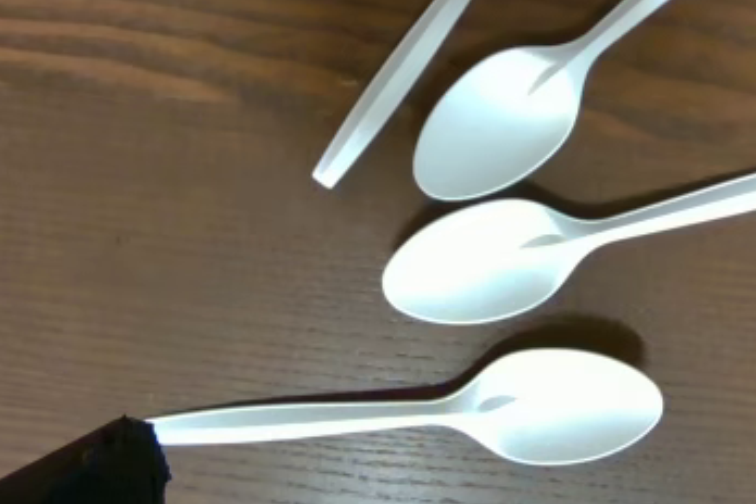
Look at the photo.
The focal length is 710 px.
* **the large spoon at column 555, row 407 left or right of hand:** right
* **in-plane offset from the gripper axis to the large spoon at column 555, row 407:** right by 1 in; down by 3 in
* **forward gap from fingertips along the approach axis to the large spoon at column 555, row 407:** 4 in
